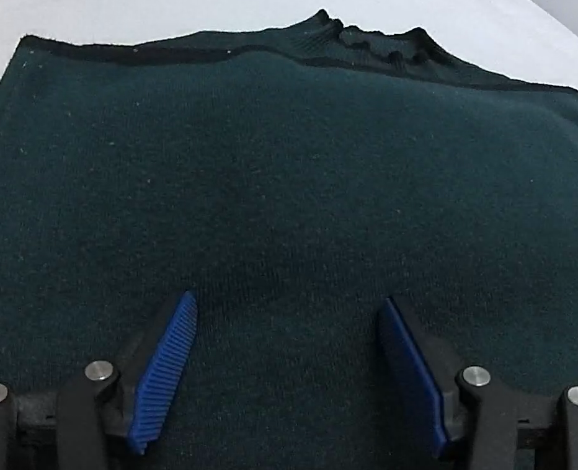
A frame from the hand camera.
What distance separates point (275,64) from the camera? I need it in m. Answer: approx. 0.18 m
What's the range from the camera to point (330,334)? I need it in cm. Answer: approx. 12 cm
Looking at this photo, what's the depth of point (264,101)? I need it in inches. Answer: approx. 6 in
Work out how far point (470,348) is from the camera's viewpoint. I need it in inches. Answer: approx. 5 in
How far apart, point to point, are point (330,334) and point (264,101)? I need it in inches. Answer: approx. 4 in
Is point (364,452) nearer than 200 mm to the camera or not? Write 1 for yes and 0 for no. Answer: 1
